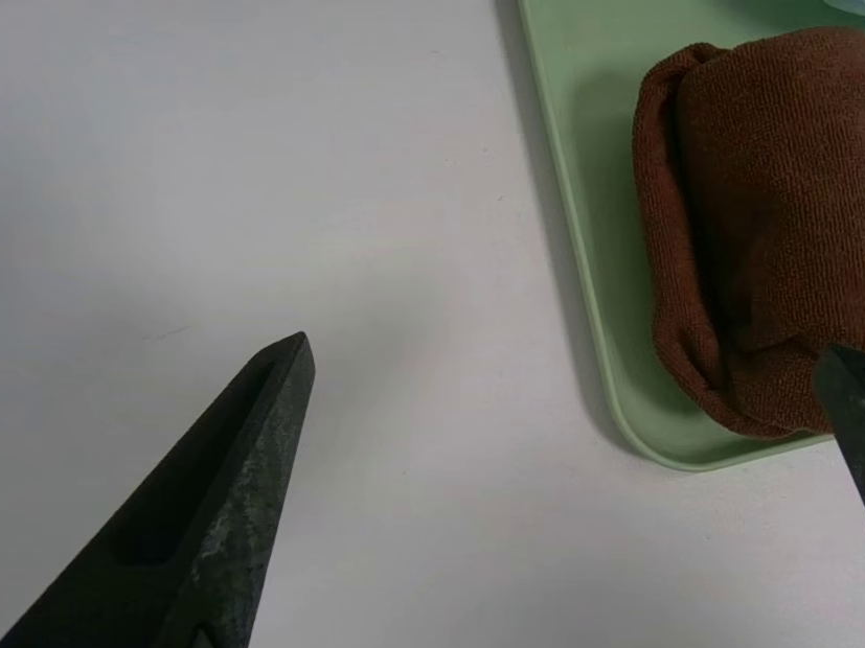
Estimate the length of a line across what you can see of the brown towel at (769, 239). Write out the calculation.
True size ≈ 12.2 cm
Edges: (749, 43), (789, 433)
Size in the image = √((789 - 749)² + (433 - 43)²) = 392 px
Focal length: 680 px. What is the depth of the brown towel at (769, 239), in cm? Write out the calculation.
Depth = focal length × true size / size in the image = 680 × 12.2 / 392 = 21.2 cm
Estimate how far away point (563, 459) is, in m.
0.26
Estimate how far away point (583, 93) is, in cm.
26.1
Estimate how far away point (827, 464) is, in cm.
26.9
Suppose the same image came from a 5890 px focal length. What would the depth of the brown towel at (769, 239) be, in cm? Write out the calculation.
Depth = focal length × true size / size in the image = 5890 × 12.2 / 392 = 183.3 cm
